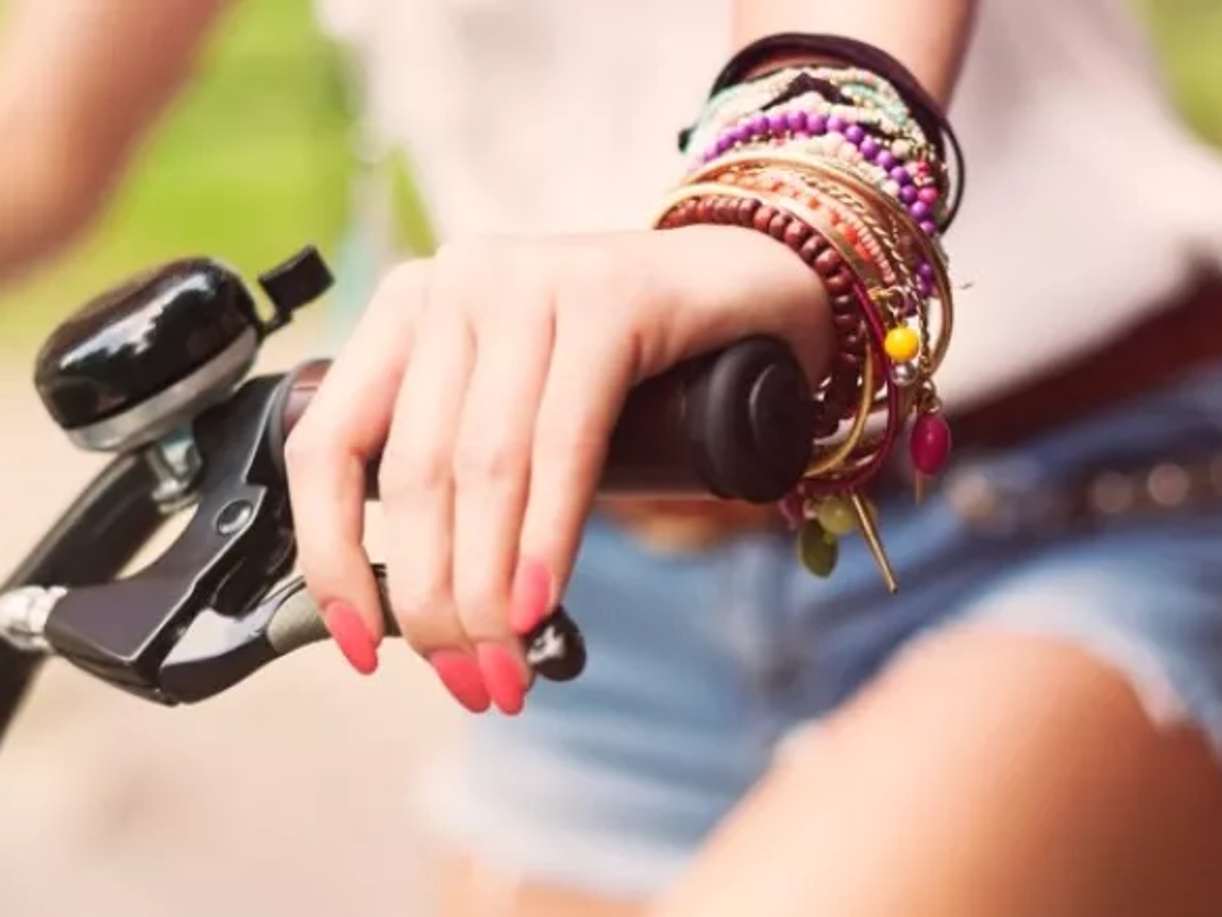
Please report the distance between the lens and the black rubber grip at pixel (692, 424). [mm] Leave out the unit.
607
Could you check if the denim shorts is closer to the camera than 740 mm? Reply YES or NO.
NO
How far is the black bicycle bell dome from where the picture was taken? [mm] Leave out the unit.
674
